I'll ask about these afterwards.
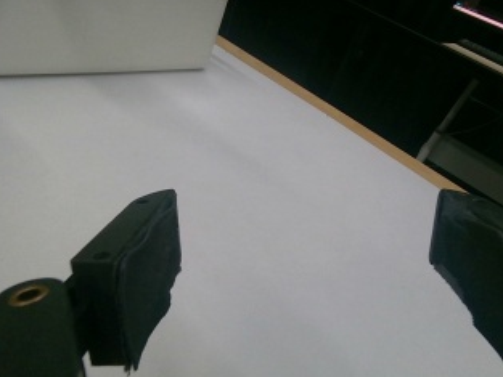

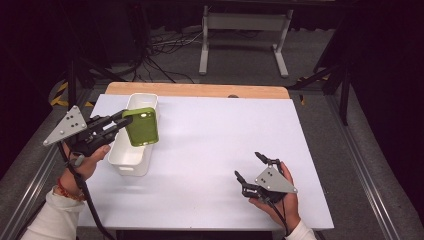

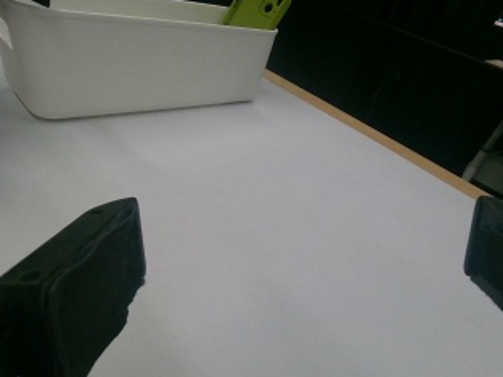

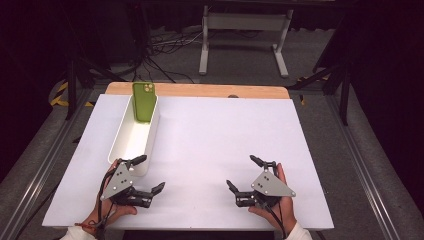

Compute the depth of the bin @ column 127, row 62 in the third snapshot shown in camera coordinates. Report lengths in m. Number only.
0.322
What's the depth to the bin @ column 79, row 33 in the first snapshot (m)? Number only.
0.315
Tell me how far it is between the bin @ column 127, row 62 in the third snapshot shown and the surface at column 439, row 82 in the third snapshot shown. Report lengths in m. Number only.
1.907
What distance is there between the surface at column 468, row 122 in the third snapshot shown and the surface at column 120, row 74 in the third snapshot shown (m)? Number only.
1.945
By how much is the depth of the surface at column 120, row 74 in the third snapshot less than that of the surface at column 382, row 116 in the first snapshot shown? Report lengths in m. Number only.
1.725
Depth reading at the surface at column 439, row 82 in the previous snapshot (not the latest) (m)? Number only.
1.799
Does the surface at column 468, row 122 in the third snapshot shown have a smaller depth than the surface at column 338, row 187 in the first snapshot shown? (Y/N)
N.
